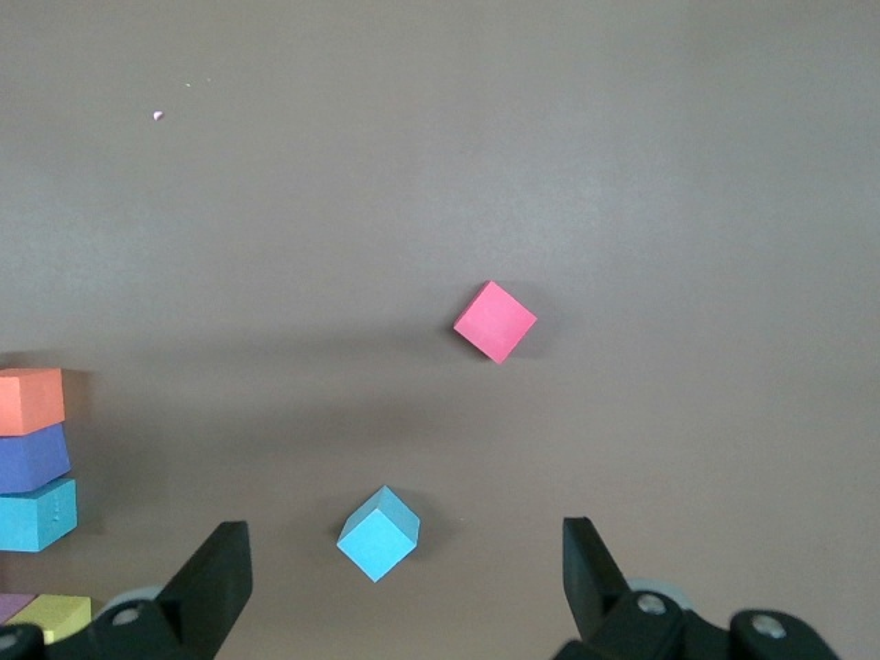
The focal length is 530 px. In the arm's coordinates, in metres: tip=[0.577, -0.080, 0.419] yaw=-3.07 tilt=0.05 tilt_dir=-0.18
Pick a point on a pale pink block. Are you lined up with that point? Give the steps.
Pale pink block: pixel (492, 322)
Going straight down, the gripper lands at: (449, 347)
Gap right in the image ≈ 0.044 m
Gap up in the image ≈ 0.032 m
Image right, in the arm's axes = (cos(yaw), sin(yaw)) = (cos(-3.07), sin(-3.07)) = (-0.997, -0.072)
Image up, in the arm's axes = (-sin(yaw), cos(yaw)) = (0.072, -0.997)
Move = gap right × image right + gap up × image up = 0.044 × (-0.997, -0.072) + 0.032 × (0.072, -0.997) = (-0.042, -0.035) m
New position = tip + move = (0.577, -0.080) + (-0.042, -0.035) = (0.535, -0.115) m
Distance to move = √((-0.042)² + (-0.035)²) = 0.055 m
Lined up (within 0.02 m)? 0.055 ≥ 0.02, so no
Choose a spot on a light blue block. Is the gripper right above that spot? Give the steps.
Light blue block: pixel (380, 532)
Going straight down, the gripper lands at: (449, 347)
Gap right in the image ≈ -0.071 m
Gap up in the image ≈ -0.186 m
Image right, in the arm's axes = (cos(yaw), sin(yaw)) = (cos(-3.07), sin(-3.07)) = (-0.997, -0.072)
Image up, in the arm's axes = (-sin(yaw), cos(yaw)) = (0.072, -0.997)
Move = gap right × image right + gap up × image up = -0.071 × (-0.997, -0.072) + (-0.186) × (0.072, -0.997) = (0.057, 0.191) m
New position = tip + move = (0.577, -0.080) + (0.057, 0.191) = (0.634, 0.111) m
Distance to move = √(0.057² + 0.191²) = 0.199 m
Lined up (within 0.02 m)? 0.199 ≥ 0.02, so no
